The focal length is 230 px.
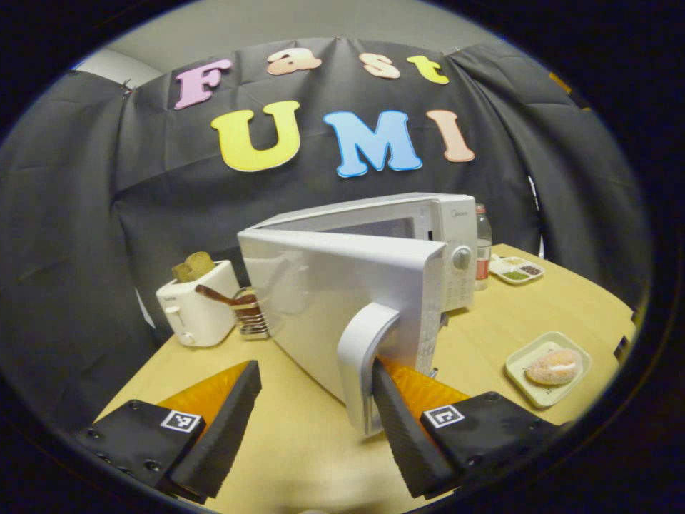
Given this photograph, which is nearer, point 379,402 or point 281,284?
point 379,402

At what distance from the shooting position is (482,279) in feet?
1.77

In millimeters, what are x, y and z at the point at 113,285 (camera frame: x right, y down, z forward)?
(-839, 118, 516)

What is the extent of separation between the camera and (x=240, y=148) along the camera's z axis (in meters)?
0.72

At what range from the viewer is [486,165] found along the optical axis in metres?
0.92

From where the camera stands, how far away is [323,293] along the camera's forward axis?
195 mm

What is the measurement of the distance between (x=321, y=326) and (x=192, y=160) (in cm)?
87.9

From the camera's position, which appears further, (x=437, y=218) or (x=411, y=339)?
(x=437, y=218)

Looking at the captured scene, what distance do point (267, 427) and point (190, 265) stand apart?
447 millimetres

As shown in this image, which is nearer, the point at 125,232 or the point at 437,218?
the point at 437,218

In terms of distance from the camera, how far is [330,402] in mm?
284

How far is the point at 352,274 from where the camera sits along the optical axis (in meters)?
0.15

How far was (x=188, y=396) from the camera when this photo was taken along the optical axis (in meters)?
0.07

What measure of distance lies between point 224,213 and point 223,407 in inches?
32.23

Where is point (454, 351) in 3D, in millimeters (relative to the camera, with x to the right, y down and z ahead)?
(214, 194, 355)

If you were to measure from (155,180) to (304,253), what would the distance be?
880mm

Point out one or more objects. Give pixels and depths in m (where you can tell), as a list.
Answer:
- spoon (247, 313): 0.467 m
- door handle (360, 372): 0.117 m
- wooden table (310, 456)
- small tray (549, 368)
- white microwave (444, 235): 0.402 m
- white toaster (195, 310): 0.410 m

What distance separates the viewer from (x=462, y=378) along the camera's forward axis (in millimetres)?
285
